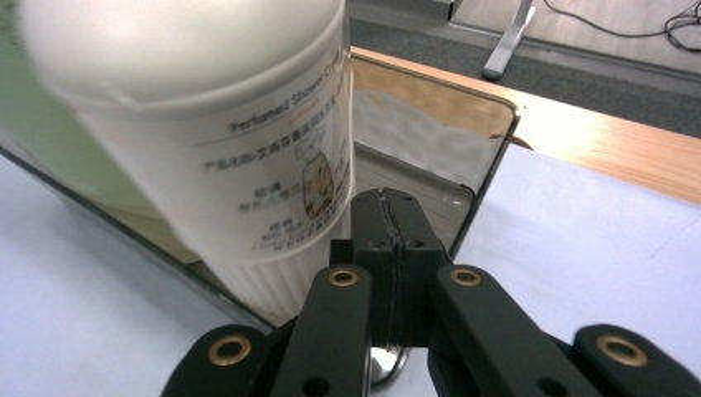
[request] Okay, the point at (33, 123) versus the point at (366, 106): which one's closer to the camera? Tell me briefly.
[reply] The point at (33, 123) is closer.
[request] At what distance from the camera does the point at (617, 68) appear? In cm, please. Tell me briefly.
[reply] Close to 126.0 centimetres.
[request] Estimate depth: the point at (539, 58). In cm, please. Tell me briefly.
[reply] I'd estimate 131.1 centimetres.
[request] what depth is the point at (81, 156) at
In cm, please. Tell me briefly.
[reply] I'd estimate 13.7 centimetres.
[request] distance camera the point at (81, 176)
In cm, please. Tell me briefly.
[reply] 14.6 centimetres or so.
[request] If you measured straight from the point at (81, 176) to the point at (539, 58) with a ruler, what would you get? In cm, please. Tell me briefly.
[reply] Somewhere around 150.3 centimetres.
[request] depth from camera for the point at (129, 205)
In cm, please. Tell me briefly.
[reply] 15.9 centimetres, roughly.
